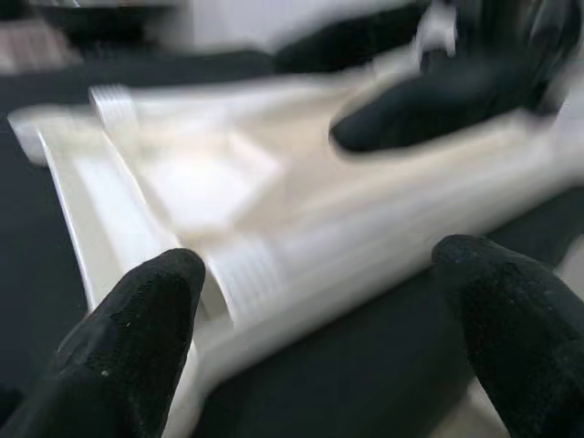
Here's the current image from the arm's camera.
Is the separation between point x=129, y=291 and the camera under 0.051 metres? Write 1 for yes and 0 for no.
0

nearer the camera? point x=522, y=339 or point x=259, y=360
point x=522, y=339

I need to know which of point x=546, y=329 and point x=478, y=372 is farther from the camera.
point x=478, y=372

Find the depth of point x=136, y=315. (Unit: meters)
0.068

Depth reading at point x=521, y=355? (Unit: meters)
0.068

